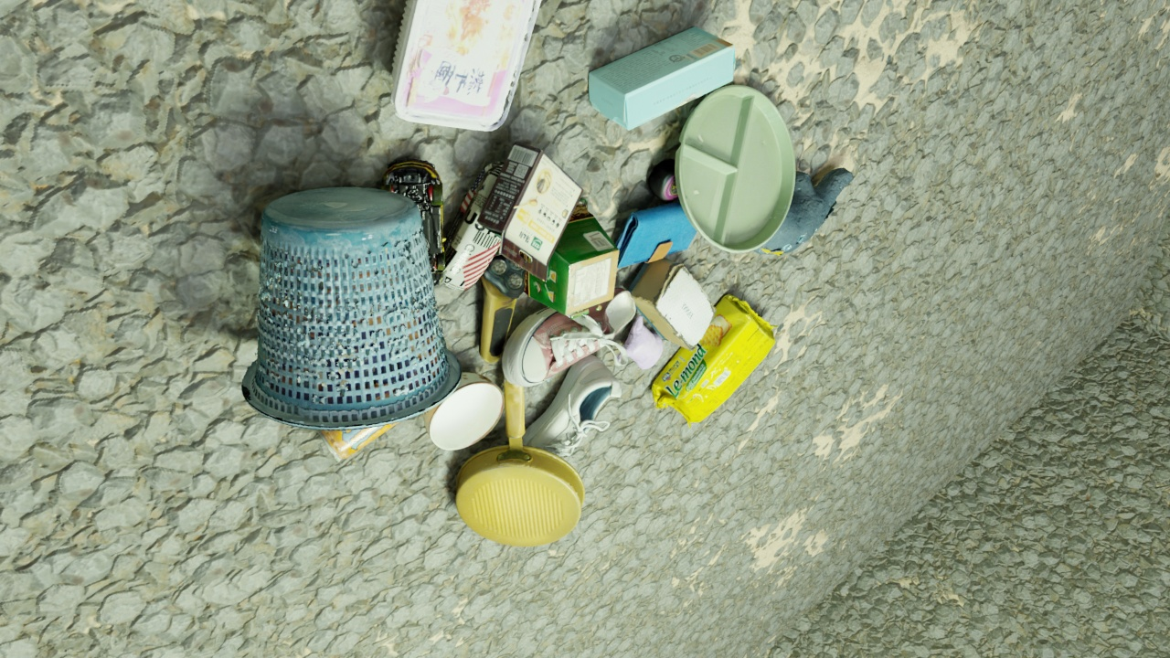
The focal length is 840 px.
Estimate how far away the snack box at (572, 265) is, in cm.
108.5
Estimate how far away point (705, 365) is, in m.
1.444
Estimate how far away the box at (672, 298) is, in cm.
129.2
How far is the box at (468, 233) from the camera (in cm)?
99.9
